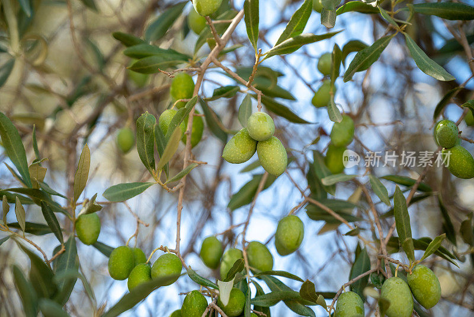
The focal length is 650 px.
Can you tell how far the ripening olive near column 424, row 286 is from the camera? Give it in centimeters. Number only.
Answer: 38.9
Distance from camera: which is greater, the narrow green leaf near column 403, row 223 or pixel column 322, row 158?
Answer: pixel column 322, row 158
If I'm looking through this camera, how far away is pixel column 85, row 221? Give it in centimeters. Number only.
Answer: 44.2
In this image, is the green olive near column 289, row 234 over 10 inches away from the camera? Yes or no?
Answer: yes
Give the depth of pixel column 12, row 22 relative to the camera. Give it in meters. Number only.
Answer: 0.592
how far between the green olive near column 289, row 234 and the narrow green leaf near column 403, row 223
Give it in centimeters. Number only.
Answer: 8.3
